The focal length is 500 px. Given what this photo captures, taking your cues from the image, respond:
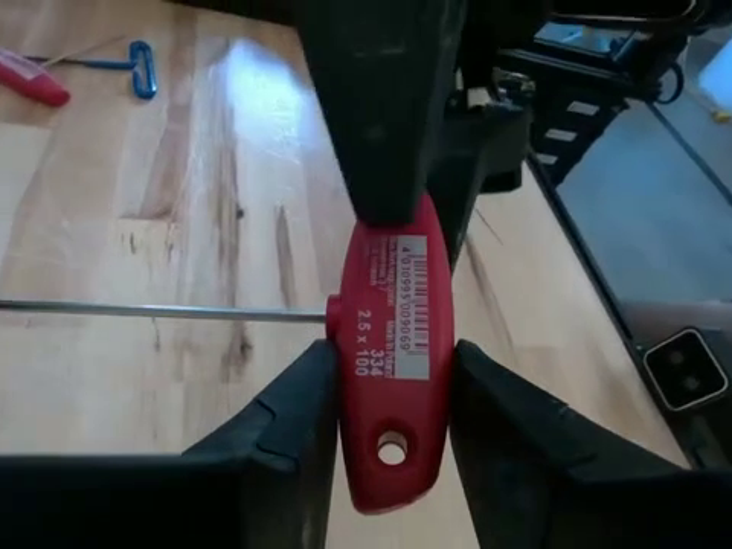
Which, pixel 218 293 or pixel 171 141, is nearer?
pixel 218 293

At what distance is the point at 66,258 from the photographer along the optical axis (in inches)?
10.86

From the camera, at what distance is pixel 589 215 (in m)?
1.80

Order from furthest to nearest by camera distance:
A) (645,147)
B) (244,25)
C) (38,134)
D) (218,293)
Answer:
1. (645,147)
2. (244,25)
3. (38,134)
4. (218,293)

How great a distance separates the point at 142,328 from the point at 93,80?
0.781 feet

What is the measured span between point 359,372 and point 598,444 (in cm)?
4.5

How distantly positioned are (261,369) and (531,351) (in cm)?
18.6

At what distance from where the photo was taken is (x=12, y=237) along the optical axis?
273 mm

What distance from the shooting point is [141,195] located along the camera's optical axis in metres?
0.32

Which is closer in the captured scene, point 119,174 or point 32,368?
point 32,368

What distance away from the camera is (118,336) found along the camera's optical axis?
25.7 cm

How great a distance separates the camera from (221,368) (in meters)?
0.27

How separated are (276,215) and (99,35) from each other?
25.0cm

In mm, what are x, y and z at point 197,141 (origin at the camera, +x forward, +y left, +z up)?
(373, 130, 103)

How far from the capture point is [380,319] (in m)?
0.10

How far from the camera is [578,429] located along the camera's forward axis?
67mm

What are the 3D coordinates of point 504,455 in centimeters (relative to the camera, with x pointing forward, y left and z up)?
(7.1, -1.9, -2.6)
